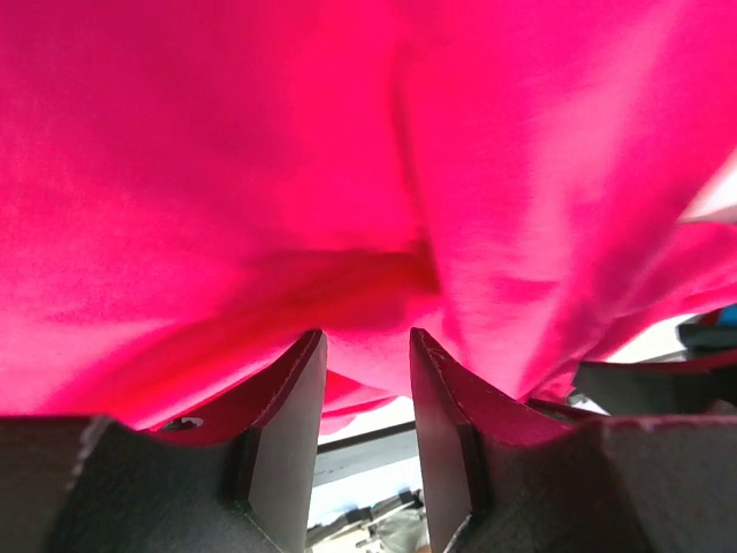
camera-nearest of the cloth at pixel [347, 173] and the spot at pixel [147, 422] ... cloth at pixel [347, 173]
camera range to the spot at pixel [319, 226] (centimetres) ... 13
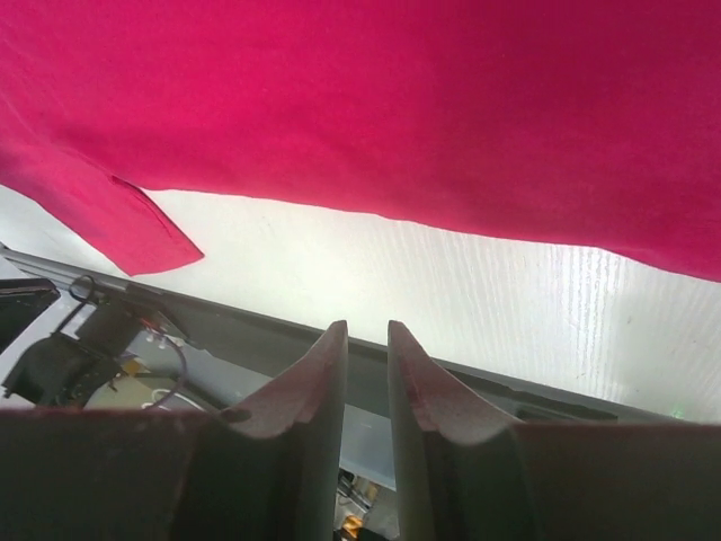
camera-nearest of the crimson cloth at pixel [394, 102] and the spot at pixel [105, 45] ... crimson cloth at pixel [394, 102]
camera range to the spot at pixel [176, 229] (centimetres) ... 34
